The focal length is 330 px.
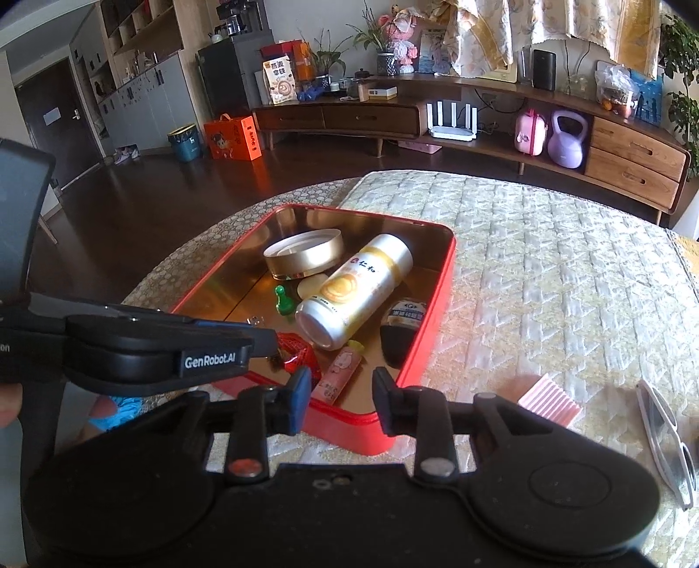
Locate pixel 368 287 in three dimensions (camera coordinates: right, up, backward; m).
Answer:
(0.019, 0.008, -0.243)

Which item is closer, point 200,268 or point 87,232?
point 200,268

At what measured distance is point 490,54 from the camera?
3.634 feet

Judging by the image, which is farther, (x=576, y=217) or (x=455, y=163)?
(x=455, y=163)

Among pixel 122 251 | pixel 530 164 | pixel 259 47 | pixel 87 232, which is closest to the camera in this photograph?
pixel 530 164

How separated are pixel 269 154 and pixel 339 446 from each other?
7.013 ft

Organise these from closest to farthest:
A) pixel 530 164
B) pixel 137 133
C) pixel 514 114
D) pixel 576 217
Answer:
1. pixel 576 217
2. pixel 530 164
3. pixel 514 114
4. pixel 137 133

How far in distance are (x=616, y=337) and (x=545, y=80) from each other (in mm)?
1538

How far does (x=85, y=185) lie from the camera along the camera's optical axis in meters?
3.063

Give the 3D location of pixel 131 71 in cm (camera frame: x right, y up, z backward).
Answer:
(-244.3, 261.1, -245.6)

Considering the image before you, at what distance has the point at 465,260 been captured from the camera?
0.315 m

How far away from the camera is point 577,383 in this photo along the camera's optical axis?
200 mm

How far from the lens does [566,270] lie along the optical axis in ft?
0.931

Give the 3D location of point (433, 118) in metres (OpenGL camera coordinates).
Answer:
(0.470, 0.932, -1.463)

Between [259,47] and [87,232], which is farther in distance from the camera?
[87,232]

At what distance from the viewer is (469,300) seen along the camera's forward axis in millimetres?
277

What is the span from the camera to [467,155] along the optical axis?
158.6cm

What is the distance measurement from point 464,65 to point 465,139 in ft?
1.309

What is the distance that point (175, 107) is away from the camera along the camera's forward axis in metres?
2.215

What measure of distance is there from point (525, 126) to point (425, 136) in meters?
0.517

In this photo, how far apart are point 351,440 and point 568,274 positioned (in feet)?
0.894

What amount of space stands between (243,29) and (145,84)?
1.397m

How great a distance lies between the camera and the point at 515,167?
4.683 ft
